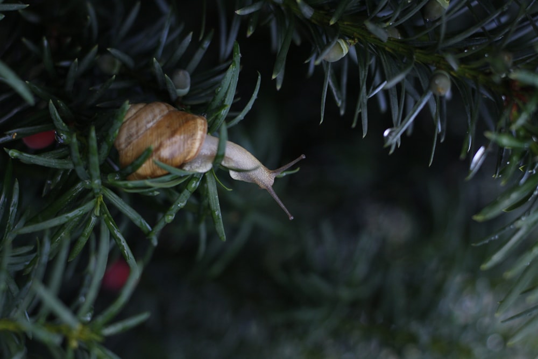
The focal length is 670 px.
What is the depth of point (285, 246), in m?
0.227
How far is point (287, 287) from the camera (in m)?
0.218
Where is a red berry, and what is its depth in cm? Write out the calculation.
Position in the image: (115, 275)
Opposite edges: (107, 288), (125, 261)
Apparent size = √((125 − 107)² + (288 − 261)²) = 32 px
Actual size ≈ 1.1 cm
Distance = focal length × actual size ÷ apparent size = 670 × 1.1 ÷ 32 = 23.0 cm
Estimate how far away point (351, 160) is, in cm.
23.2
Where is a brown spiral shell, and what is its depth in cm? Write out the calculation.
Position in the image: (159, 135)
Opposite edges: (115, 145), (206, 128)
Apparent size = √((206 − 115)² + (145 − 128)²) = 93 px
Actual size ≈ 2.0 cm
Distance = focal length × actual size ÷ apparent size = 670 × 2.0 ÷ 93 = 14.4 cm
